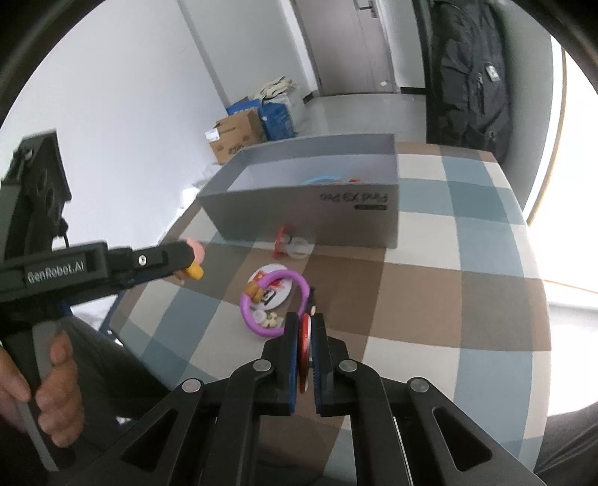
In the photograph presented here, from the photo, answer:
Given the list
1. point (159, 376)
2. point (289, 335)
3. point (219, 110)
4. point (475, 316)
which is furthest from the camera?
point (219, 110)

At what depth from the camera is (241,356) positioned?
0.155 metres

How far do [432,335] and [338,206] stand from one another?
11.1cm

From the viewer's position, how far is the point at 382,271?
170 millimetres

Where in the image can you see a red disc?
(305,337)

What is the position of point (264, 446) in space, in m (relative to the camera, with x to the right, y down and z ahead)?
(-0.026, 0.116, 0.107)

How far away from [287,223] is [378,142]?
0.123 meters

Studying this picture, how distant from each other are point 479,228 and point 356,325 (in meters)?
0.145

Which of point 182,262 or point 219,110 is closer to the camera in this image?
point 182,262

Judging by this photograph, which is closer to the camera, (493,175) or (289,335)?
(289,335)

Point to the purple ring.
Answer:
(277, 303)

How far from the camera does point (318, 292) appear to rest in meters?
0.174

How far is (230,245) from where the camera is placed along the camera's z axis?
0.780 feet

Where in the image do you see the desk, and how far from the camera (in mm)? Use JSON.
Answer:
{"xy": [430, 284], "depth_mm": 151}

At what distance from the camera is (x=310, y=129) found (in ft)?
4.808

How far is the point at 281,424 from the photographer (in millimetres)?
116

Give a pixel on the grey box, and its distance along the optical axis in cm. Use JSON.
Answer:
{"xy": [318, 221], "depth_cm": 18.2}

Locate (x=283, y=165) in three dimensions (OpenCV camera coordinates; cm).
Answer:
(-2.7, -11.1, 25.5)

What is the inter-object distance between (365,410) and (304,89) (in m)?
2.591

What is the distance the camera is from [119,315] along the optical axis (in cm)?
21.6

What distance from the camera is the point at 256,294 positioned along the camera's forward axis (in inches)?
6.73
